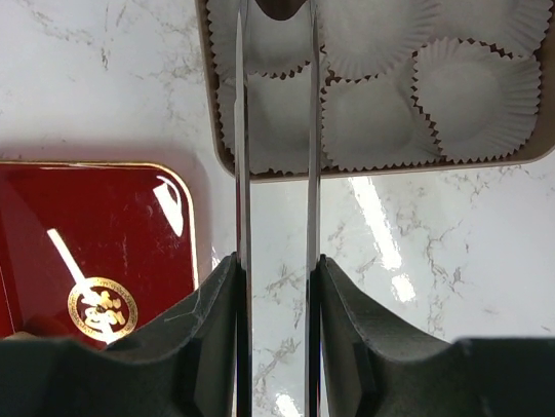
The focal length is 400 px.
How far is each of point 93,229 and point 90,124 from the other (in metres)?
0.076

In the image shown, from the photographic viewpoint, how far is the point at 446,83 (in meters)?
0.246

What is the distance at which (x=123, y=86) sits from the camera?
265 millimetres

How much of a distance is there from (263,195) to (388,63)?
11.7 cm

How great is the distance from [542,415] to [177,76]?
266 mm

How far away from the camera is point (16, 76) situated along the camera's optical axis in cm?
26.8

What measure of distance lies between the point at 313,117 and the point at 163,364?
0.198 m

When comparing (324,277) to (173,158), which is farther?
(173,158)

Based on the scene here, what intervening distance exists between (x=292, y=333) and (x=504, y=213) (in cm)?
17.6

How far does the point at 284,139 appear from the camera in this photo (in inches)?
10.36

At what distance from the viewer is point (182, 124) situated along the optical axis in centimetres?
27.0

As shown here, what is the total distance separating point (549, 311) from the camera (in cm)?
29.1

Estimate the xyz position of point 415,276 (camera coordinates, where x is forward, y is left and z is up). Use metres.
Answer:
(0.290, -0.101, -0.050)

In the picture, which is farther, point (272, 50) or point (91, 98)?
point (91, 98)

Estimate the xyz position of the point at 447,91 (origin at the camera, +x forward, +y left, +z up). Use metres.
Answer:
(0.247, -0.106, 0.073)

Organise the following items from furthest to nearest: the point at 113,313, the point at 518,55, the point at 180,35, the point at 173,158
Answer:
1. the point at 113,313
2. the point at 173,158
3. the point at 180,35
4. the point at 518,55

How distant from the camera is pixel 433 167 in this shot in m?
0.216

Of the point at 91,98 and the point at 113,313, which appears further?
the point at 113,313

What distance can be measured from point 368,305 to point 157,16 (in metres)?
0.233

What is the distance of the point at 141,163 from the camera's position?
0.257 metres

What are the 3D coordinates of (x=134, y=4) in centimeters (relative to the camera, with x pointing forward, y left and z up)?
(25.1, 8.9, 12.7)

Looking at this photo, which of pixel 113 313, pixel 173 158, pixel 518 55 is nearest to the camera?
pixel 518 55

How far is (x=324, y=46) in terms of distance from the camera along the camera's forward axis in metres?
0.224
